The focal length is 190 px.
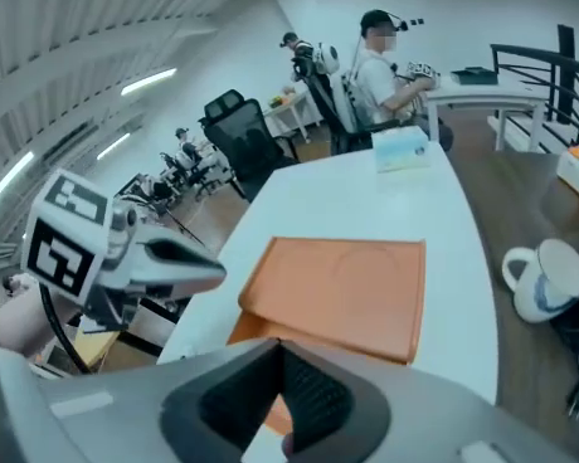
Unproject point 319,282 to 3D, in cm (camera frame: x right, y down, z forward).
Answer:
(4.0, 6.7, 24.5)

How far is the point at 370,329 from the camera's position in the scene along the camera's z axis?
177 millimetres

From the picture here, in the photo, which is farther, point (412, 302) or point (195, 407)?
point (412, 302)

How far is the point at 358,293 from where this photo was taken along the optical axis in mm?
210

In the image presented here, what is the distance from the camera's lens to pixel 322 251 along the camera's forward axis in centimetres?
27.5

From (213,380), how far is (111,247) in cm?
16.5

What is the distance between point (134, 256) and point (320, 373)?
0.617 ft

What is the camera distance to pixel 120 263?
0.14m

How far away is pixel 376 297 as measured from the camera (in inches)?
7.70

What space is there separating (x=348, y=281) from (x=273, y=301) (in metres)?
0.11

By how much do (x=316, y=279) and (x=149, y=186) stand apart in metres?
6.25

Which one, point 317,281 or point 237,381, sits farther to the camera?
point 317,281

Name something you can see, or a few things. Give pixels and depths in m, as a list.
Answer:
- lid (342, 292): 0.220 m

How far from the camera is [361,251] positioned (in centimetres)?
24.4

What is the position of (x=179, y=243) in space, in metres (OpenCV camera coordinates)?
(-0.125, 0.012, 0.197)

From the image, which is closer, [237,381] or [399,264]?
[237,381]

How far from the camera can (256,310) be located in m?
0.26

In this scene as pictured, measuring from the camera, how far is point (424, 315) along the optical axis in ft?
0.69
